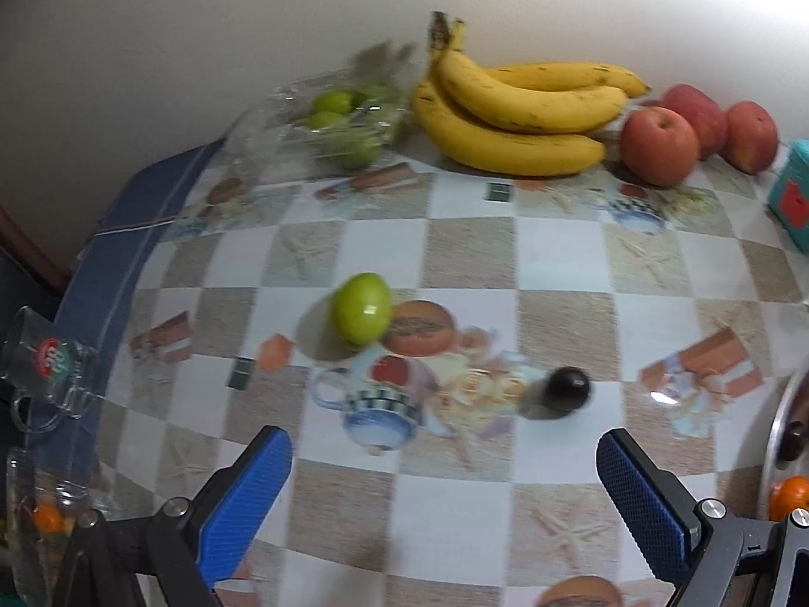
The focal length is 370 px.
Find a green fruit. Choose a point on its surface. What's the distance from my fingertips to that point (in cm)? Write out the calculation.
Where the fingertips would meet: at (440, 416), depth ≈ 13.1 cm
Green fruit: at (363, 302), depth ≈ 21.6 cm
Forward = object depth − fingertip depth = 21.6 − 13.1 = 8.5 cm
Right of the fingertips ≈ -4.6 cm
Down from the fingertips ≈ -4.6 cm
Distance = √(forward² + right² + down²) = √(8.5² + (-4.6)² + (-4.6)²) = 10.7 cm
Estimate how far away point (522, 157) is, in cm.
27.1
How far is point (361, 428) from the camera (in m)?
0.22
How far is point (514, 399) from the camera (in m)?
0.21
